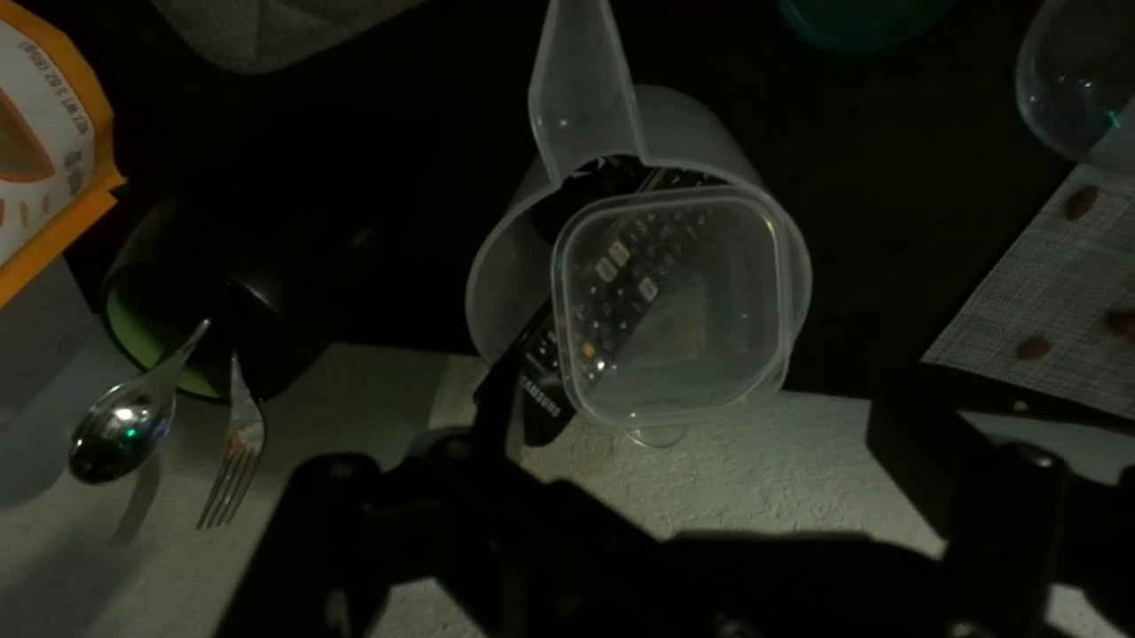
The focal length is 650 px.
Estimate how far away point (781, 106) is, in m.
0.32
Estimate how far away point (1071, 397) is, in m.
0.41
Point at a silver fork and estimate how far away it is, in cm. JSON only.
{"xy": [246, 419], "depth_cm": 31.5}
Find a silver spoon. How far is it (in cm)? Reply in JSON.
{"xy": [120, 432], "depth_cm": 28.6}
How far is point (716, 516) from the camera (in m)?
0.36
